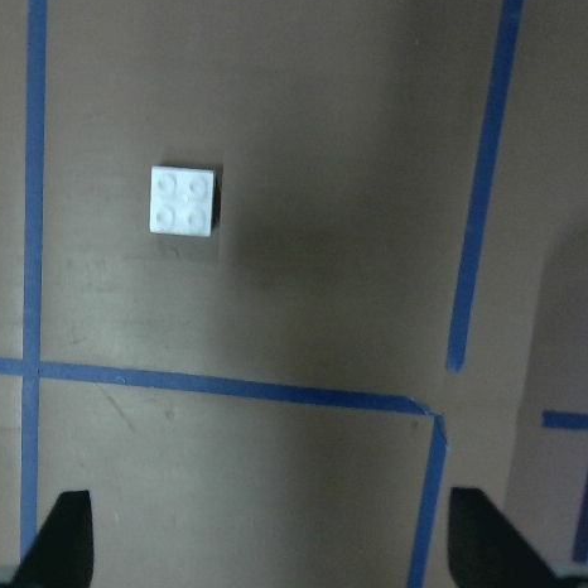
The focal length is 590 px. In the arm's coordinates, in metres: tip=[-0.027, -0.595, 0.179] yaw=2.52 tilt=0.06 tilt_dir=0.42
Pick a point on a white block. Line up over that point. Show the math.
White block: pixel (181, 210)
Spot straight below the gripper: (261, 336)
Error right in the image ≈ -0.040 m
Error up in the image ≈ 0.073 m
Image right, in the arm's axes = (cos(yaw), sin(yaw)) = (cos(2.52), sin(2.52)) = (-0.813, 0.582)
Image up, in the arm's axes = (-sin(yaw), cos(yaw)) = (-0.582, -0.813)
Move = error right · image right + error up · image up = -0.040 · (-0.813, 0.582) + 0.073 · (-0.582, -0.813) = (-0.010, -0.083) m
Goal = tip + move = (-0.027, -0.595) + (-0.010, -0.083) = (-0.037, -0.678) m
Length of the move = √((-0.010)² + (-0.083)²) = 0.084 m
Already lined up (within 0.02 m)? 0.084 ≥ 0.02, so no
